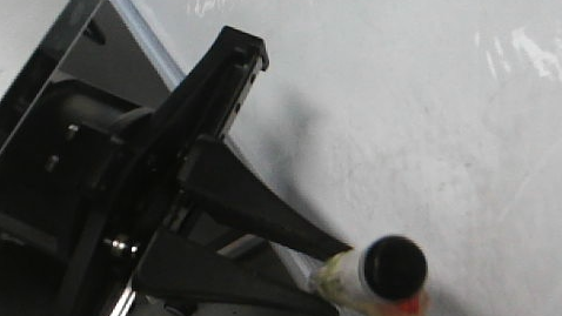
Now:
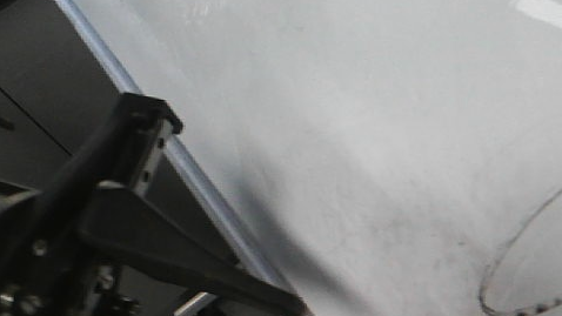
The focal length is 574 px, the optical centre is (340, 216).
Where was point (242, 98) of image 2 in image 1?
hidden
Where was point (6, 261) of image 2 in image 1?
moved
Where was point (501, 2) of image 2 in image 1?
out of view
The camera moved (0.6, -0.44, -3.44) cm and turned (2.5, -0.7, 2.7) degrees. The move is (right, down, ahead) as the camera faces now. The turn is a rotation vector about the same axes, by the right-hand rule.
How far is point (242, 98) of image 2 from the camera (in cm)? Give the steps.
In image 1: hidden, so can't triangulate
Estimated depth ≈ 33.1 cm
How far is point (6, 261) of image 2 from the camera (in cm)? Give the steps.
In image 1: it moved, so can't triangulate
Estimated depth ≈ 18.6 cm
